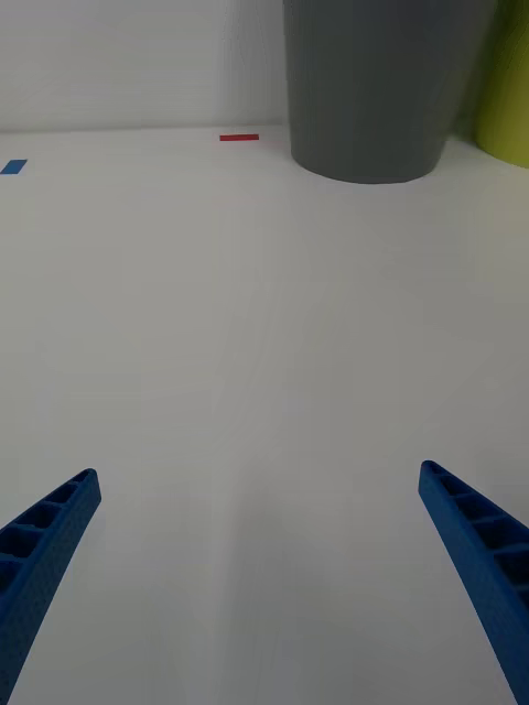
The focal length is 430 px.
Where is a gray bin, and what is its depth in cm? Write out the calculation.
Location: (364, 91)
Opposite edges: (289, 91), (463, 91)
Span in pixels = 463 - 289 = 174 px
Real span ≈ 15.6 cm
Distance = focal length * real span / span in pixels = 430 * 15.6 / 174 = 38.6 cm
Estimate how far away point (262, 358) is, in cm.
25.3
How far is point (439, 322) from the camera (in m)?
0.27
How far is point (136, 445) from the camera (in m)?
0.21
